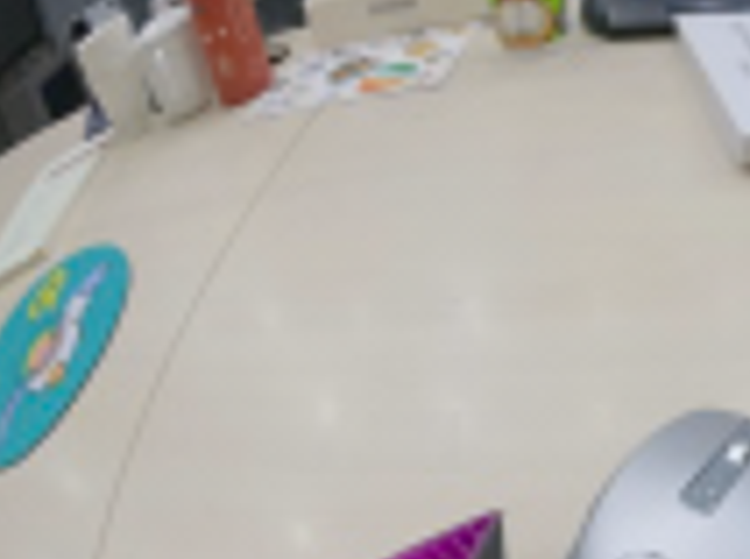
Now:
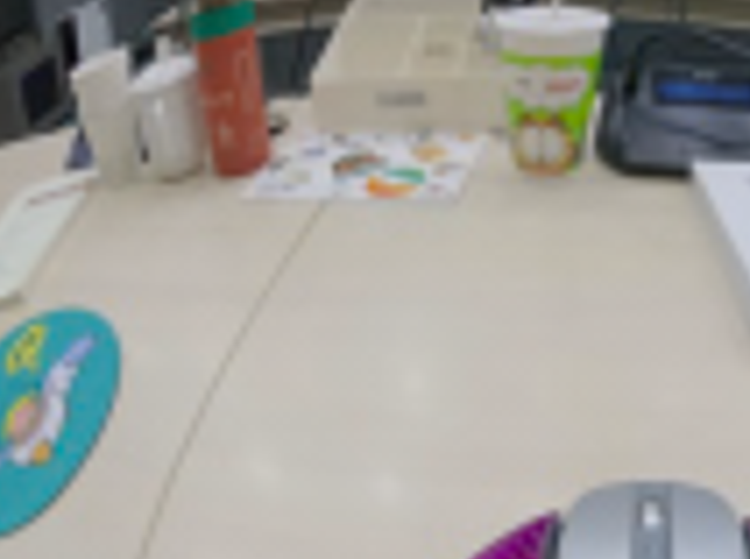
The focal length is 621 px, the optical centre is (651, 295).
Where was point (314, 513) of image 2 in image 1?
[289, 368]
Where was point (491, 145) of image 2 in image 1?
[480, 31]
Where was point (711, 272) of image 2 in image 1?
[693, 112]
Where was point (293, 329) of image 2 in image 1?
[284, 214]
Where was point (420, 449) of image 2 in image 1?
[391, 297]
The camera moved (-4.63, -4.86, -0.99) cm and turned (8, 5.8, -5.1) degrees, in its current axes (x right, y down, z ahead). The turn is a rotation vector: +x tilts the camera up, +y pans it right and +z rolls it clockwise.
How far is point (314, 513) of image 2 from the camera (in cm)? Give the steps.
In image 1: (289, 368)
Lens distortion: too large to triangulate
Depth ≈ 24.5 cm
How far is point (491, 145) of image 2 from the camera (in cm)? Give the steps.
In image 1: (480, 31)
Lens distortion: too large to triangulate
Depth ≈ 56.5 cm
